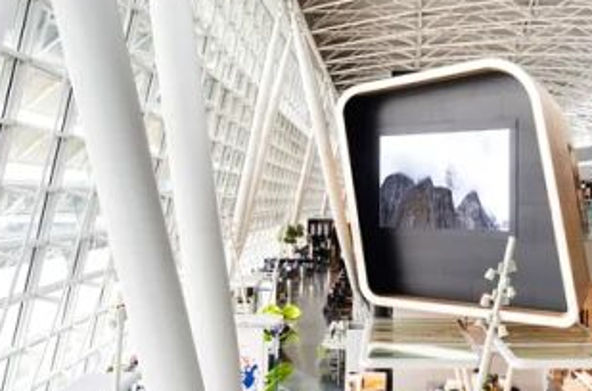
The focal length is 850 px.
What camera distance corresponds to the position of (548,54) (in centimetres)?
6391

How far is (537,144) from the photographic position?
47.2ft

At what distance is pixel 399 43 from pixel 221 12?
34.2 meters

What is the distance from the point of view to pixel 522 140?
48.2 feet

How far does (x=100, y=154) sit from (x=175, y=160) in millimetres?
3731

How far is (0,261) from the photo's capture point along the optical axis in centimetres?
1795

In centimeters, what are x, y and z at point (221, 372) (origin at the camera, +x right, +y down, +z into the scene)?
(-91, 220, 1058)

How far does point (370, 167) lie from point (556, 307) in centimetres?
487

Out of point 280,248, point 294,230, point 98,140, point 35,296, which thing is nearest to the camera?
point 98,140

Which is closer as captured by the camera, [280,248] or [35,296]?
[35,296]

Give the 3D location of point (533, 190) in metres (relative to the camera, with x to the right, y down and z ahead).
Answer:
(4.19, -0.08, 14.60)

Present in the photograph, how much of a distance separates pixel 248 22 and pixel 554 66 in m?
44.2

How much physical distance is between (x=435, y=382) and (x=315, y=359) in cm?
570

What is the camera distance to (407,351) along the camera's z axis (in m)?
14.9

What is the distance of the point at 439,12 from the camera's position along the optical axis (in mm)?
50184

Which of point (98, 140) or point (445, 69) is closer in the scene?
point (98, 140)

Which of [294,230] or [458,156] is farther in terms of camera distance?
[294,230]

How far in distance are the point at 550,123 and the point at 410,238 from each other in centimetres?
388

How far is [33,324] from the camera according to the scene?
2251cm

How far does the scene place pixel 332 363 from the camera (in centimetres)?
2887

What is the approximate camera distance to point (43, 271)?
1998 centimetres

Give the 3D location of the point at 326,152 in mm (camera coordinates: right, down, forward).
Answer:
(1143, -1556, 30647)

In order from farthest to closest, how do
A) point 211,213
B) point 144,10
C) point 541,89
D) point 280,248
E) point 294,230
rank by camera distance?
point 280,248
point 294,230
point 144,10
point 541,89
point 211,213
